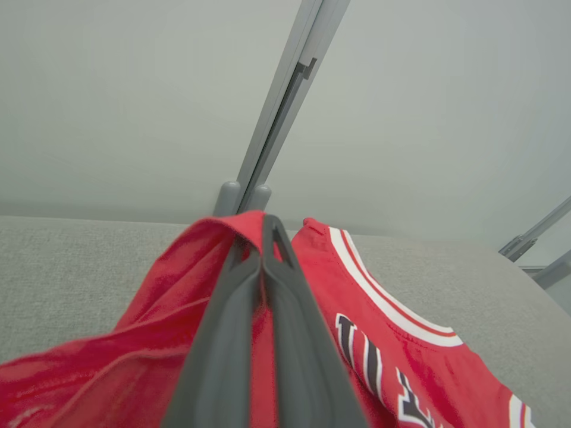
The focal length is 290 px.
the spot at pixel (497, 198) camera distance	82.7 centimetres
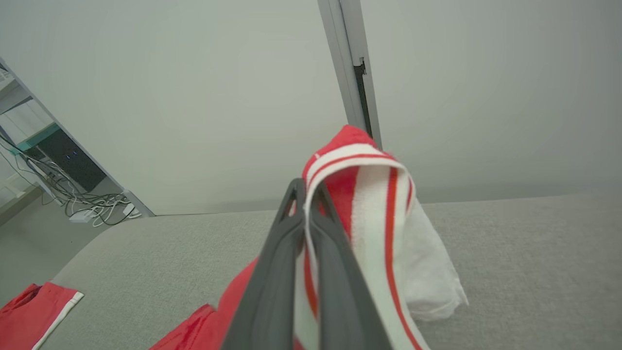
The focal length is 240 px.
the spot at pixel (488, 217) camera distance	27.9 centimetres
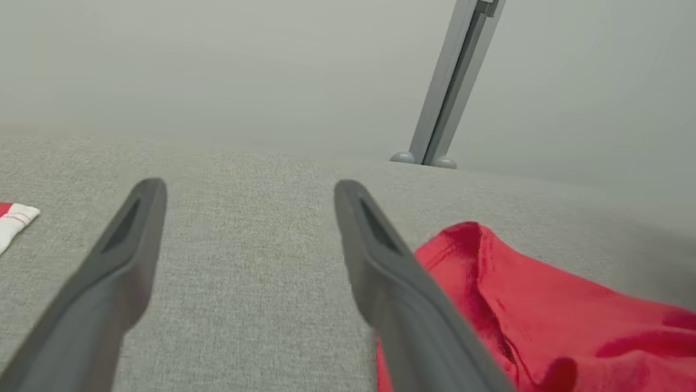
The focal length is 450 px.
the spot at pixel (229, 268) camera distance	25.3 centimetres
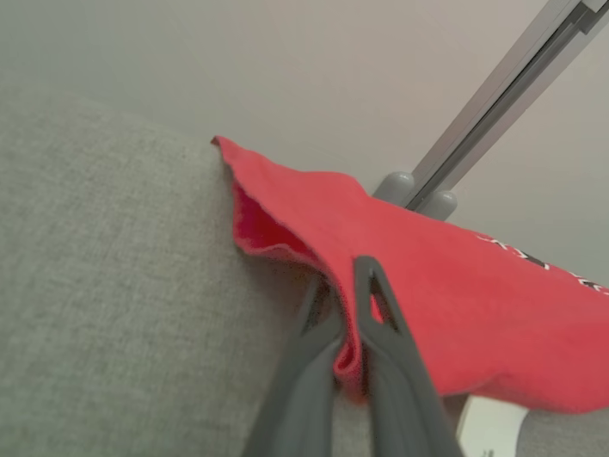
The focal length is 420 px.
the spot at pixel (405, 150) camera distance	48.2 centimetres
